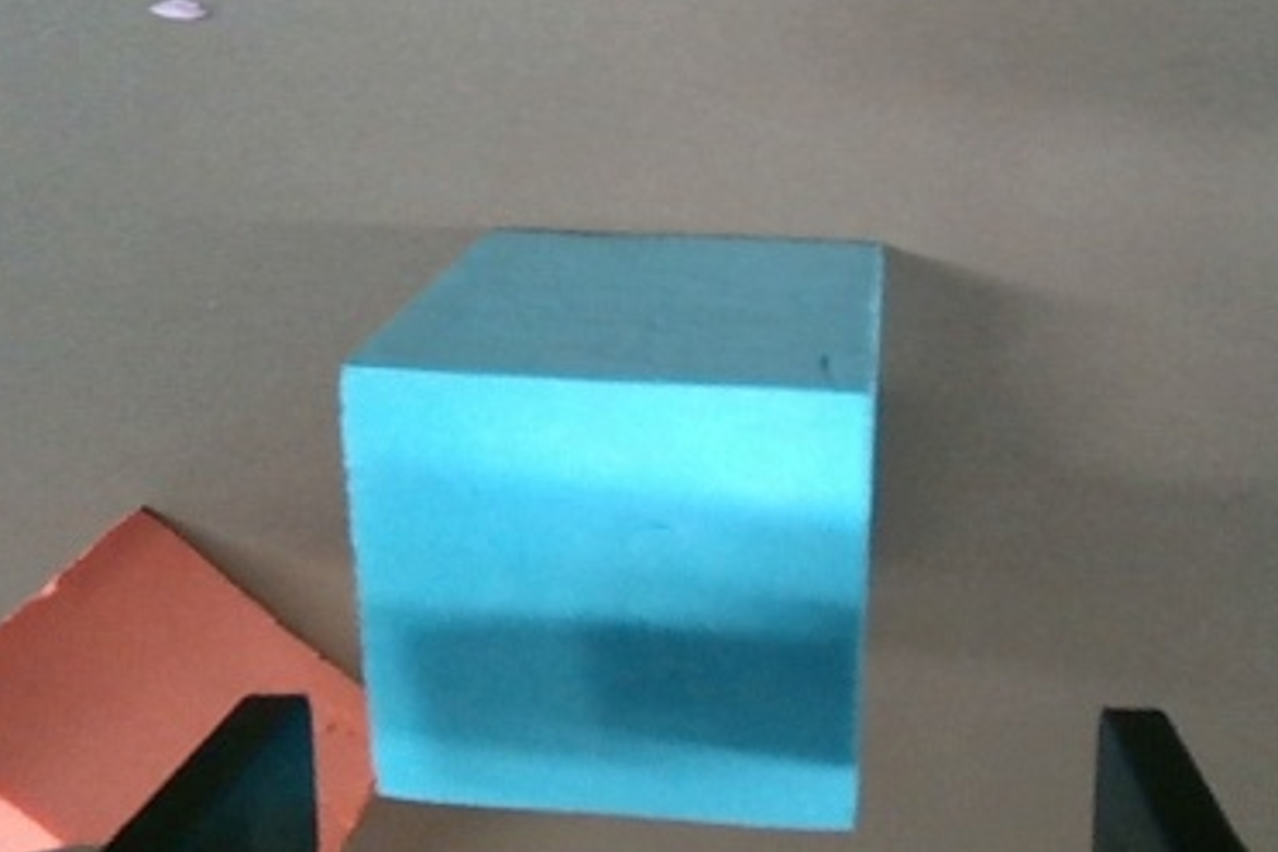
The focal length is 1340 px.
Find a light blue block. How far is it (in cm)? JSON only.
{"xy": [609, 431], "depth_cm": 15.3}
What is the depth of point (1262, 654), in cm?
21.8
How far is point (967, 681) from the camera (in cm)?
22.4
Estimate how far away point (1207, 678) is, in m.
0.22
